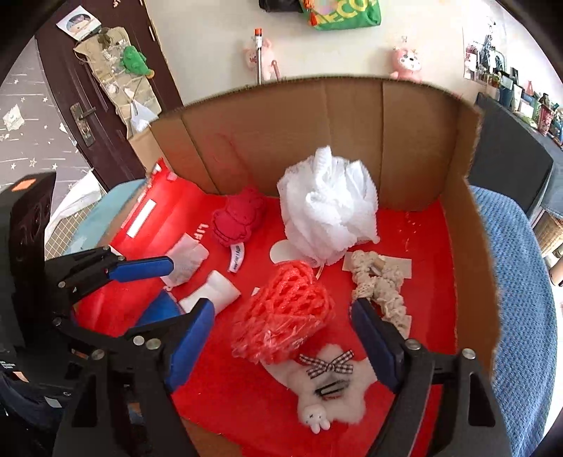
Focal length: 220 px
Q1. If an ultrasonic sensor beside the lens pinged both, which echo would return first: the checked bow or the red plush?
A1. the checked bow

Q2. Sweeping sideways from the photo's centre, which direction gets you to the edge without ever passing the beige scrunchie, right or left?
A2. left

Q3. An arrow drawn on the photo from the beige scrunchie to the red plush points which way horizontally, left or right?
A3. left

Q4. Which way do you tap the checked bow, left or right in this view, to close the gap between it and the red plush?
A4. left

